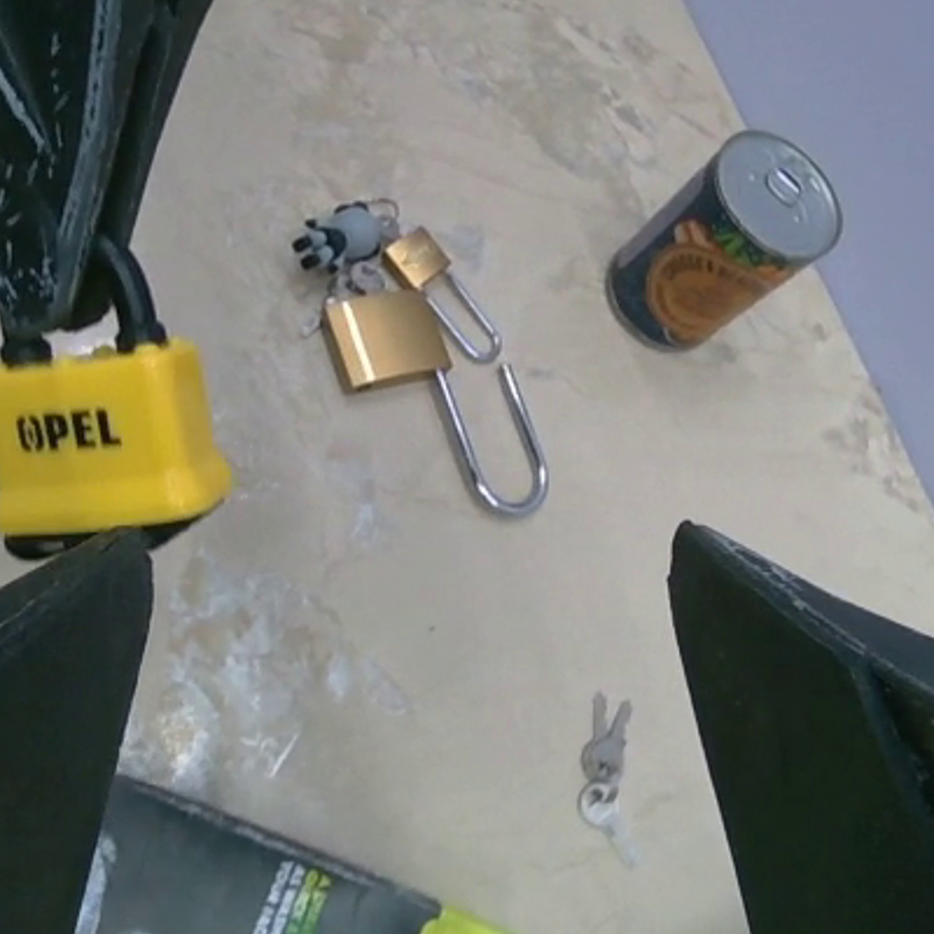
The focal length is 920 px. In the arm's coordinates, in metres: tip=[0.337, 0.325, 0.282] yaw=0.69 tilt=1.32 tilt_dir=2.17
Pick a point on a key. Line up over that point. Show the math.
Key: pixel (603, 757)
Where the gripper would land: (195, 727)
Offset right in the picture ~ 0.190 m
Offset up in the picture ~ -0.006 m
Picture right, in the arm's axes = (cos(yaw), sin(yaw)) = (cos(0.69), sin(0.69)) = (0.771, 0.637)
Picture up, in the arm's axes = (-sin(yaw), cos(yaw)) = (-0.637, 0.771)
Move = offset right * picture right + offset up * picture up = 0.190 * (0.771, 0.637) + (-0.006) * (-0.637, 0.771) = (0.150, 0.116) m
Target = tip + move = (0.337, 0.325) + (0.150, 0.116) = (0.487, 0.441) m
Distance to move = sqrt(0.150**2 + 0.116**2) = 0.190 m
Lined up to begin with (within 0.02 m)? 0.190 >= 0.02, so no
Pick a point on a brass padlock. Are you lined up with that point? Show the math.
Brass padlock: pixel (416, 258)
Where the gripper would land: (195, 727)
Offset right in the picture ~ 0.089 m
Offset up in the picture ~ 0.238 m
Picture right, in the arm's axes = (cos(yaw), sin(yaw)) = (cos(0.69), sin(0.69)) = (0.771, 0.637)
Picture up, in the arm's axes = (-sin(yaw), cos(yaw)) = (-0.637, 0.771)
Move = offset right * picture right + offset up * picture up = 0.089 * (0.771, 0.637) + 0.238 * (-0.637, 0.771) = (-0.083, 0.240) m
Target = tip + move = (0.337, 0.325) + (-0.083, 0.240) = (0.254, 0.565) m
Distance to move = sqrt((-0.083)**2 + 0.240**2) = 0.254 m
Lined up (within 0.02 m)? 0.254 >= 0.02, so no
